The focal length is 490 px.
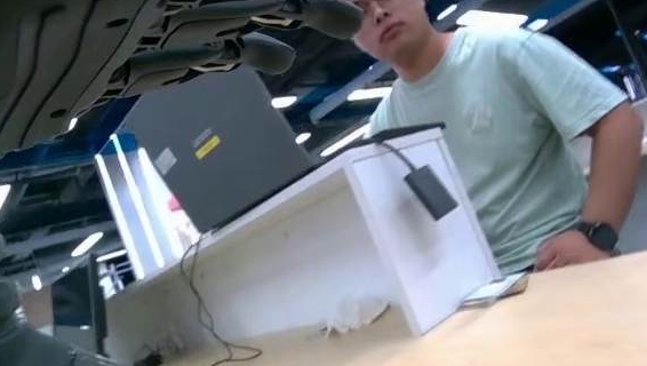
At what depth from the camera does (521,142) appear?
35.19 inches

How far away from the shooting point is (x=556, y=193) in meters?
0.906

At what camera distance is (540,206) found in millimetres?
904

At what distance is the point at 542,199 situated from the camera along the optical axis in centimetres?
90.6

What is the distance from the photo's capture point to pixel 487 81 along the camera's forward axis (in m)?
0.902
